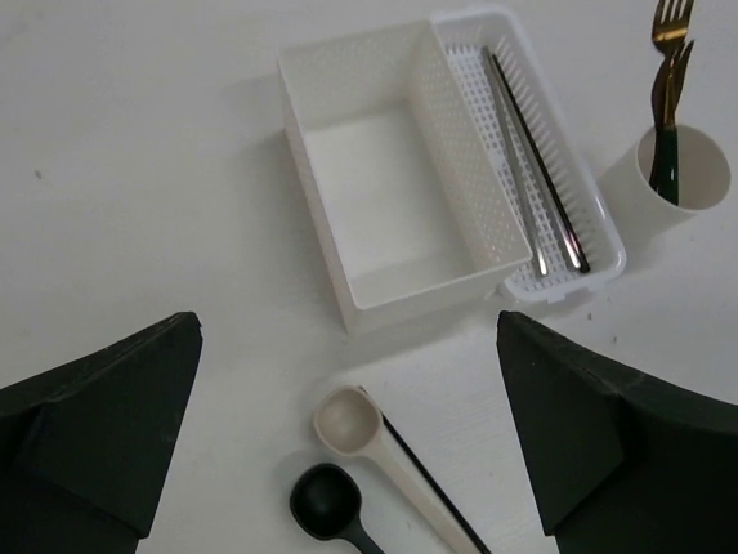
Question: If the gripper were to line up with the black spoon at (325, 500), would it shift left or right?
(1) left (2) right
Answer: 1

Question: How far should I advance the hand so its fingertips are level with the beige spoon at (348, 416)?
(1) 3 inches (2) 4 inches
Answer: 1

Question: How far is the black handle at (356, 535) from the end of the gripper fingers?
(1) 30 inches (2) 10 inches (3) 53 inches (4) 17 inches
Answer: 2

